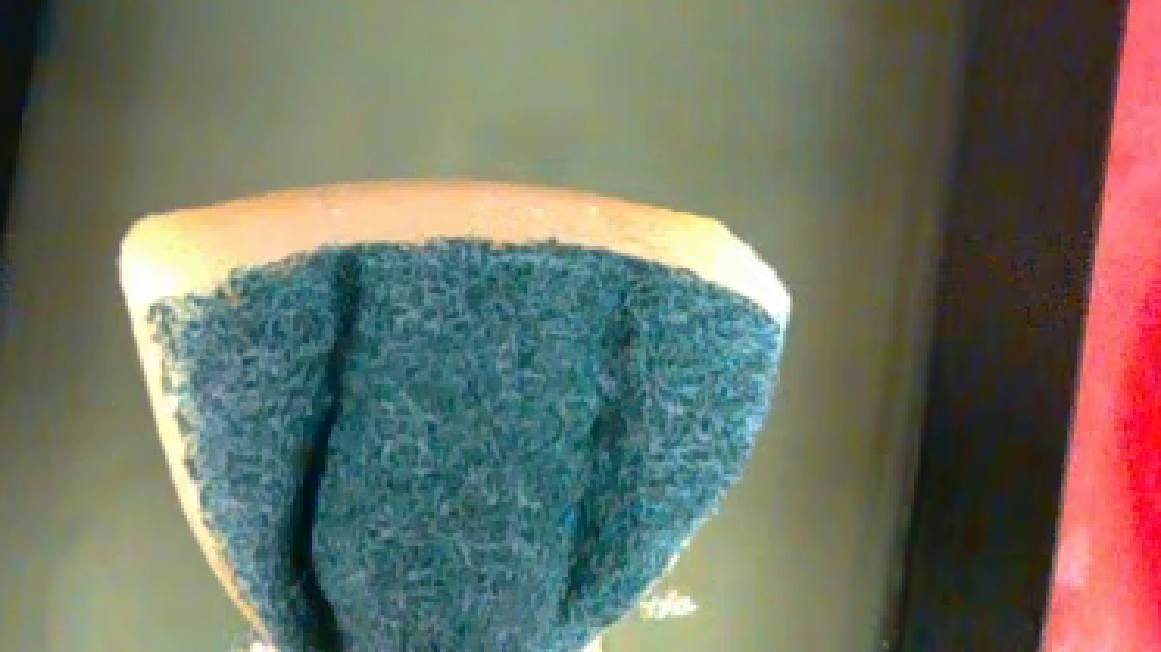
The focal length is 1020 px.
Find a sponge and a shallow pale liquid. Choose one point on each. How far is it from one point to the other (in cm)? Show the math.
Sponge: at (460, 357), depth ≈ 8.5 cm
Shallow pale liquid: at (622, 4), depth ≈ 19.5 cm
Gap in the image plane ≈ 7.6 cm
Depth gap = 19.5 − 8.5 = 11.0 cm
Distance = √(gap in the image plane² + depth gap²) = √(7.6² + 11.0²) = 13.4 cm
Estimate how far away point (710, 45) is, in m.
0.195
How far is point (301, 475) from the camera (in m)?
0.086
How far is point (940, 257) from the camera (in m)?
0.194
